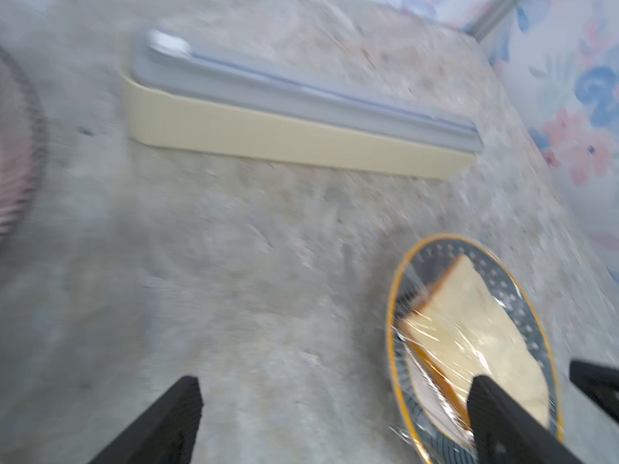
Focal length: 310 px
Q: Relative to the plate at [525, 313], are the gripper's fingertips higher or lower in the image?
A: The gripper's fingertips are lower in the image.
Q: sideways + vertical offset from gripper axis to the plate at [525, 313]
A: To center the plate at [525, 313] on the tool axis, the gripper moves 0.197 meters right and 0.149 meters down.
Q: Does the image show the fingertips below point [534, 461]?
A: No.
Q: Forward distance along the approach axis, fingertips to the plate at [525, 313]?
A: The gripper's remaining advance to be level with the plate at [525, 313] is 0.183 meters.
